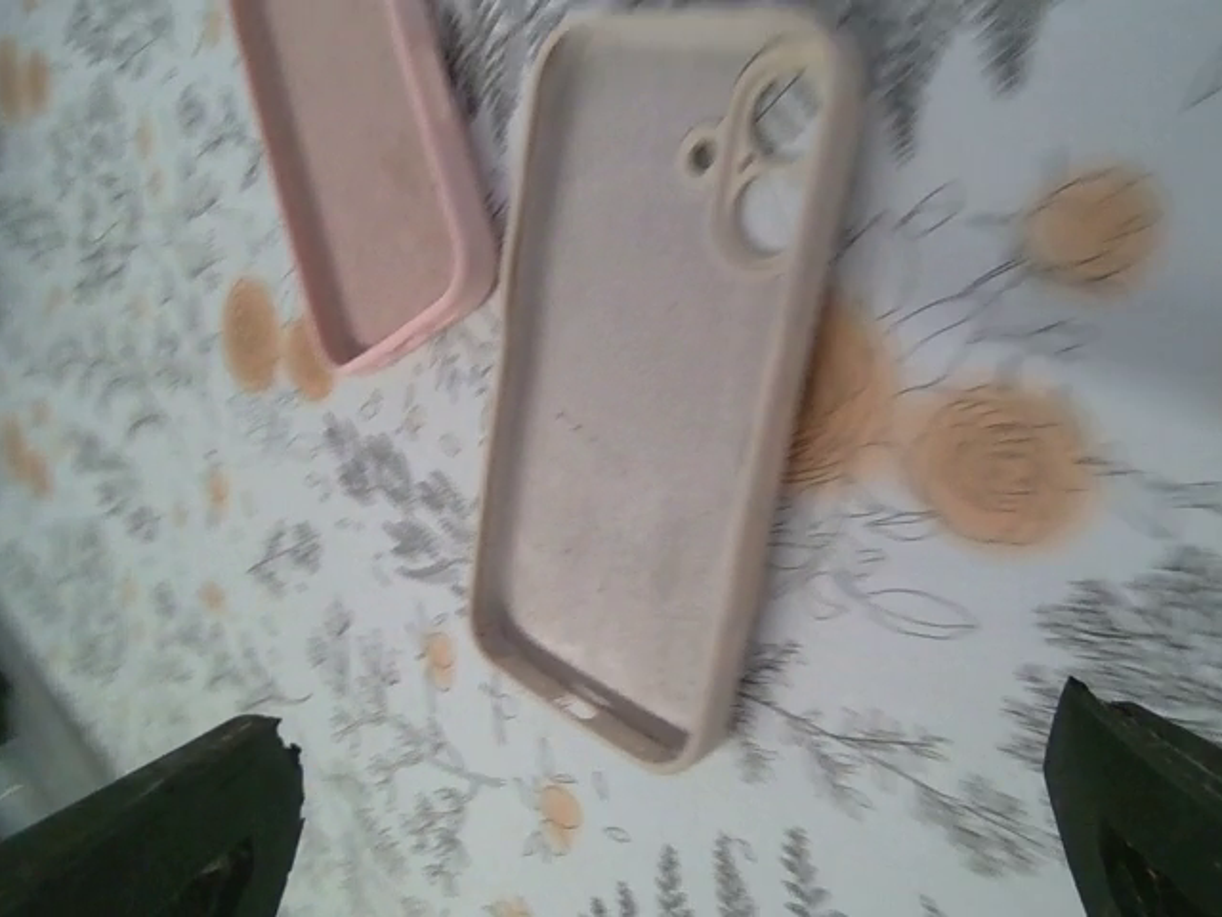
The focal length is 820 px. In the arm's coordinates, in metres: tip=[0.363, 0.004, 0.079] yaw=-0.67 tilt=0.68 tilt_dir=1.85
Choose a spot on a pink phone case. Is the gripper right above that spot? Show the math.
Pink phone case: at (367, 144)
Where the gripper would land: (898, 625)
Offset right in the image ≈ -0.153 m
Offset up in the image ≈ 0.116 m
Image right, in the arm's axes = (cos(yaw), sin(yaw)) = (cos(-0.67), sin(-0.67)) = (0.784, -0.621)
Image up, in the arm's axes = (-sin(yaw), cos(yaw)) = (0.621, 0.784)
Move = offset right × image right + offset up × image up = -0.153 × (0.784, -0.621) + 0.116 × (0.621, 0.784) = (-0.048, 0.186) m
Goal = tip + move = (0.363, 0.004) + (-0.048, 0.186) = (0.315, 0.190) m
Length of the move = √((-0.048)² + 0.186²) = 0.192 m
Lined up (within 0.02 m)? 0.192 ≥ 0.02, so no
